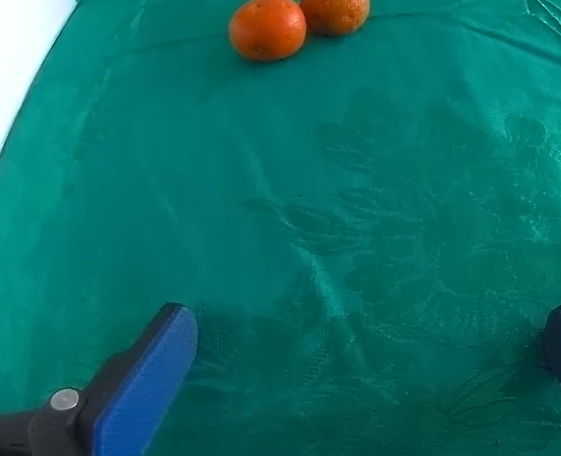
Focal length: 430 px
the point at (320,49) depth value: 18.3 centimeters
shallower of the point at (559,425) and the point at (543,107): The point at (559,425)
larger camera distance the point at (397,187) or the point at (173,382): The point at (397,187)
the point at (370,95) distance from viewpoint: 16.1 centimeters
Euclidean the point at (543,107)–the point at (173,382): 16.5 centimeters
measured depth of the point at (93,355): 12.5 centimeters
